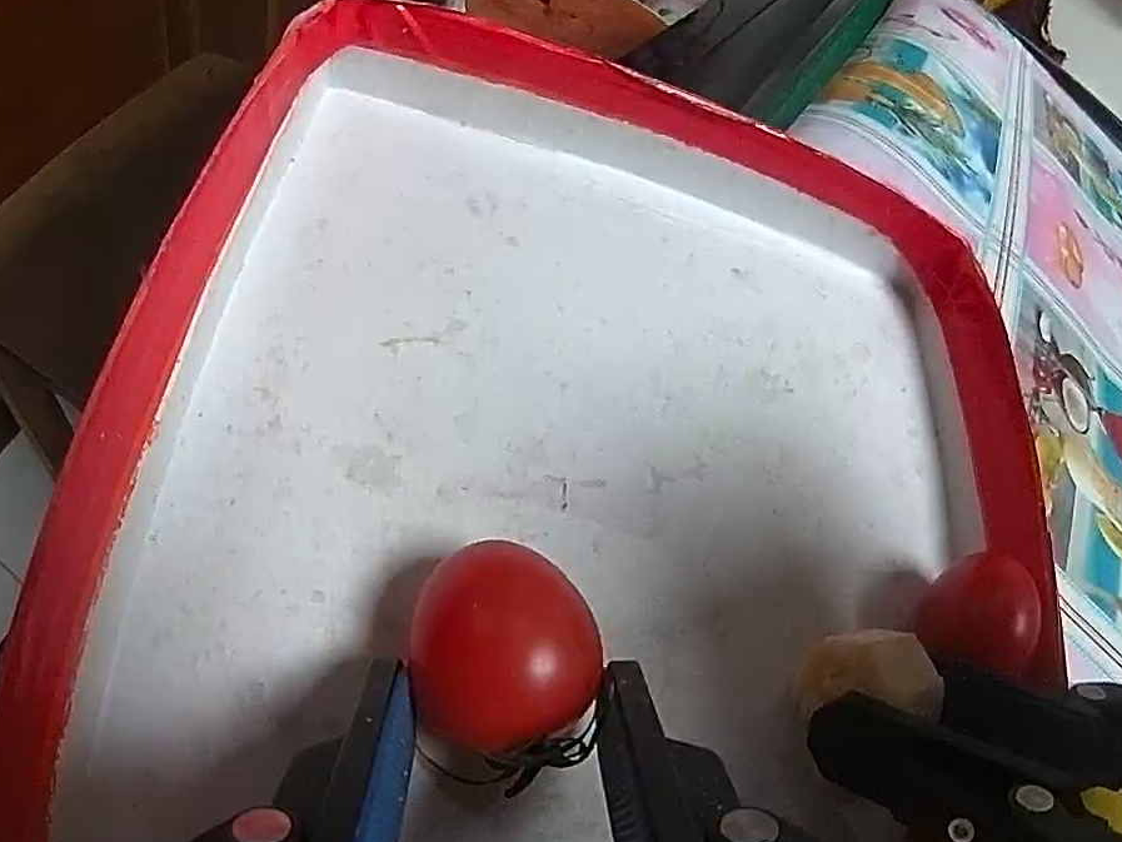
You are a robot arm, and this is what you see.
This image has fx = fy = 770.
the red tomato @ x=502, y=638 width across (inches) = 1
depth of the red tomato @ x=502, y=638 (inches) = 4
